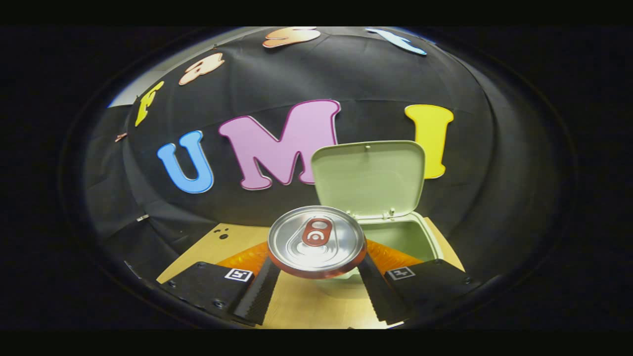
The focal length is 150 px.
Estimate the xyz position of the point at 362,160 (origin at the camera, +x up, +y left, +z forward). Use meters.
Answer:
(0.057, -0.078, 0.242)

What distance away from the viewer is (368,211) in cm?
29.9

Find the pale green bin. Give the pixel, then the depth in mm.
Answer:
[413,238], 257 mm

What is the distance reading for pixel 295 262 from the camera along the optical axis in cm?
9.3

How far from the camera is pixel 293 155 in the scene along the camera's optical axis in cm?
40.3

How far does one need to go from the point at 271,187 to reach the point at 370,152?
35.8cm

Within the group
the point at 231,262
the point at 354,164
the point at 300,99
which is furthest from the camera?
the point at 300,99

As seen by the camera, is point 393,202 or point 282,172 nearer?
point 393,202

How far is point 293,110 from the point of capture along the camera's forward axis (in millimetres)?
318

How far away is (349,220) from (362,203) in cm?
18.3

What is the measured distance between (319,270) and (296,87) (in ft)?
1.305

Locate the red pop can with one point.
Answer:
(316, 241)

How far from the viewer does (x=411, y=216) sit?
27.2cm

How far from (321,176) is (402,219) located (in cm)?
20.3

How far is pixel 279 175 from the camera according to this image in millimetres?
453

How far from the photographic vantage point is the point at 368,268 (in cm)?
9.0

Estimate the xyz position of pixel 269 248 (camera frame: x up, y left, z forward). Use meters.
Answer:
(-0.050, 0.035, 0.101)

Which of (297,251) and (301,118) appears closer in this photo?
(297,251)

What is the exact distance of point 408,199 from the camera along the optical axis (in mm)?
263
